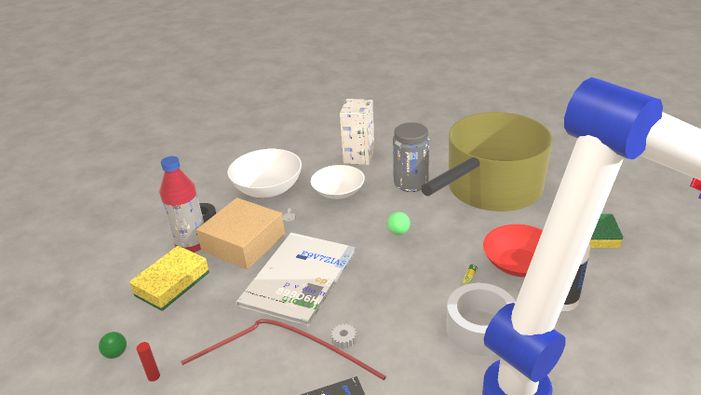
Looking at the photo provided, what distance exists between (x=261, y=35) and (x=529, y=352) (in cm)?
160.2

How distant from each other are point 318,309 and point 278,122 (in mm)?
671

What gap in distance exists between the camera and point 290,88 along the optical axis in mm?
1705

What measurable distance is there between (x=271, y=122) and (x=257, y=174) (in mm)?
257

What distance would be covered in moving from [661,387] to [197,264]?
74.3cm

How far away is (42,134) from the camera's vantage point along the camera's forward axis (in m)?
1.557

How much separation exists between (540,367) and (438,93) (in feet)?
3.313

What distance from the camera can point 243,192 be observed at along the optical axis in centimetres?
124.2

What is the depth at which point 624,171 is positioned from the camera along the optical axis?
127.2 cm

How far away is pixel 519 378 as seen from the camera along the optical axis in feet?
2.537

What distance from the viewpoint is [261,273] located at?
41.77 inches

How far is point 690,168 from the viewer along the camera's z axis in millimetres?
686

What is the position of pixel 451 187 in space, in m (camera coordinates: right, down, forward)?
(0.207, -0.020, 1.241)

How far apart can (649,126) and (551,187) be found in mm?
609

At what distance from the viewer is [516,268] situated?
1.043m

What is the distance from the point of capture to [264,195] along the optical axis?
4.032 feet

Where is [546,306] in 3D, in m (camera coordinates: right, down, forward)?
(0.233, 0.129, 0.720)

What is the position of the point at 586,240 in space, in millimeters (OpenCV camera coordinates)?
(269, 49, 692)
